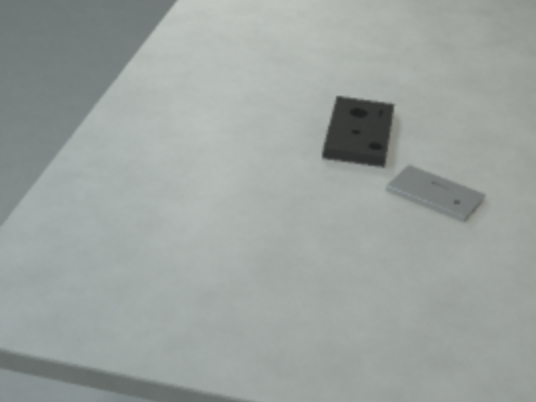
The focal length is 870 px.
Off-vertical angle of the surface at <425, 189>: 89 deg
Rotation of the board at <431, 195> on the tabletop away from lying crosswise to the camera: 34 deg
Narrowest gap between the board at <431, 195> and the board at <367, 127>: 26 mm
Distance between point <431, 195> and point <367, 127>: 162 mm
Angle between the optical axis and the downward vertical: 55 deg
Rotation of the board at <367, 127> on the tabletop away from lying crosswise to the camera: 79 deg
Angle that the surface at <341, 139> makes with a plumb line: 90 deg
